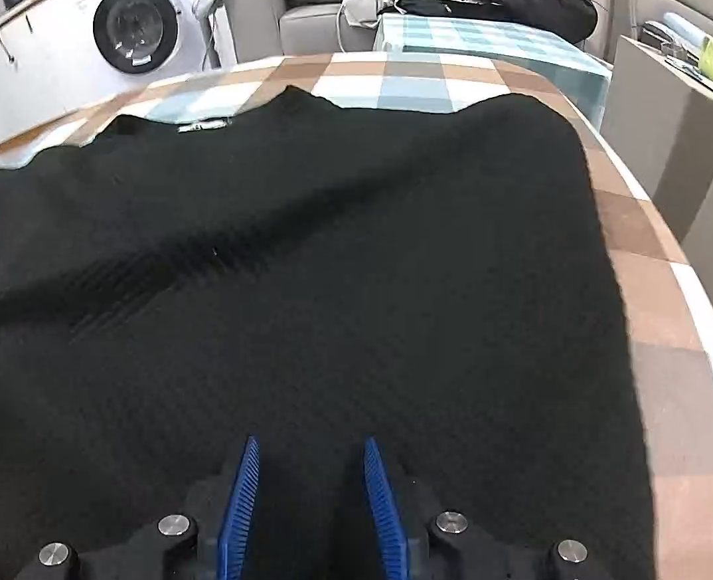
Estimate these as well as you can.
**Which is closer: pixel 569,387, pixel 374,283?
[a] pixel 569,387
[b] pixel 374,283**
[a] pixel 569,387

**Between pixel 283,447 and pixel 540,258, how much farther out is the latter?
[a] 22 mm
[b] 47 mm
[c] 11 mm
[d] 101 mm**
[b] 47 mm

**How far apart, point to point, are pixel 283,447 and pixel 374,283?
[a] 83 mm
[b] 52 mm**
[a] 83 mm

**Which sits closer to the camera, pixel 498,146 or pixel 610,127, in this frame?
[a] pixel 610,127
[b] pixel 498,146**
[b] pixel 498,146

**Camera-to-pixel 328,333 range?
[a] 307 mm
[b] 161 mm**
[b] 161 mm

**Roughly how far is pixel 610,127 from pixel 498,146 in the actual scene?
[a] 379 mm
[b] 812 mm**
[b] 812 mm

